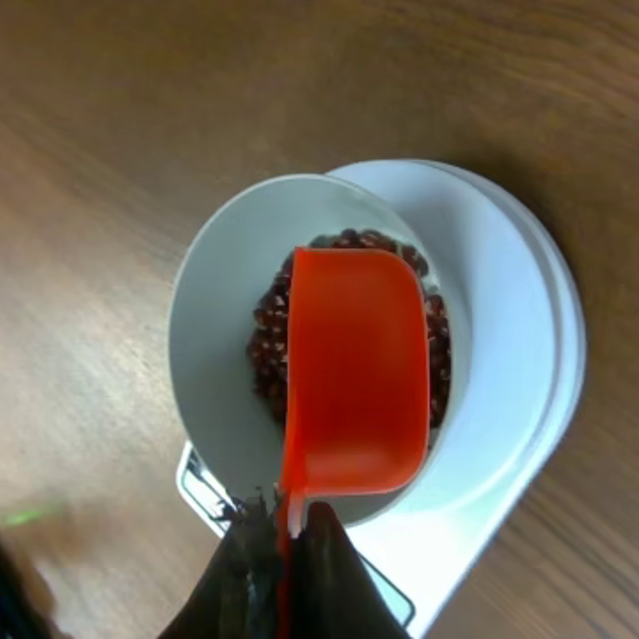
According to the camera on the gripper, do we move up or down to point at the white bowl @ (291,210)? Reply in plain English.
Answer:
Pointing the TCP at the white bowl @ (291,210) means moving it in the image up.
How much distance separates the camera from the white scale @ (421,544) in mm? Reply in plain English.
Answer:
Judging by eye, the white scale is 236 millimetres from the camera.
How much do the fingers need to go left or right to get in line with the white bowl @ (291,210) in mm? Reply in plain English.
Answer:
Measured left/right from the fingertips, the white bowl @ (291,210) sits 3 millimetres left.
